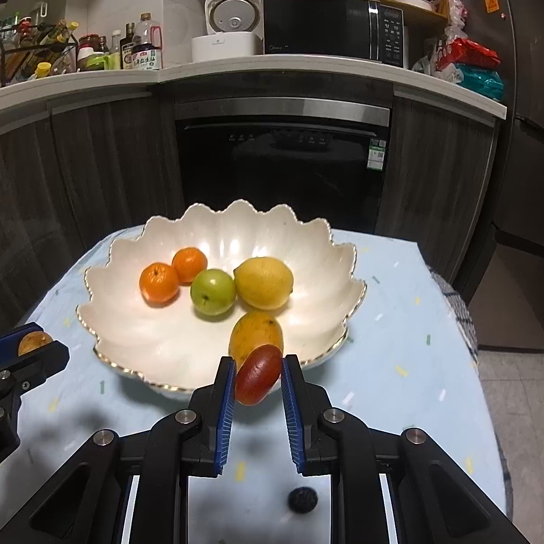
The span of the green apple at (212, 291) from edge to edge is 47 millimetres.
Going straight from the yellow lemon at (263, 283) to the counter at (410, 341) covers 169 millimetres.
When the small red fruit at (257, 374) and the yellow lemon at (263, 283) are compared by camera distance, the farther is the yellow lemon.
A straight line from the mango at (256, 335) to the small red fruit at (257, 374) would be 108 millimetres long.
